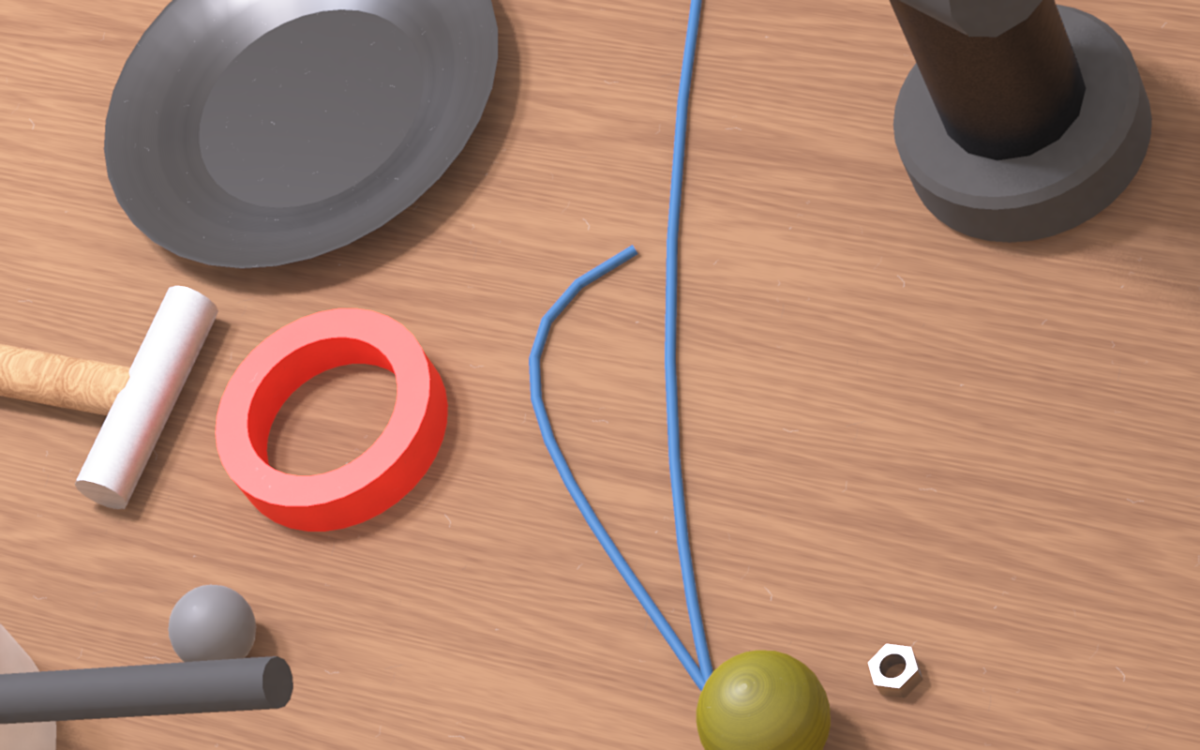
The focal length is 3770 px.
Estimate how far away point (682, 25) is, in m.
1.847
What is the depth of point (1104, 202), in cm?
169.9
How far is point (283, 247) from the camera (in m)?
1.834
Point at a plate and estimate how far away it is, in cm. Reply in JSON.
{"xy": [292, 120], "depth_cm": 189.2}
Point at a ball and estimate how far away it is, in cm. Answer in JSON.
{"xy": [212, 624], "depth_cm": 170.1}
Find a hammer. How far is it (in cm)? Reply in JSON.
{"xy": [118, 392], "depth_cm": 180.8}
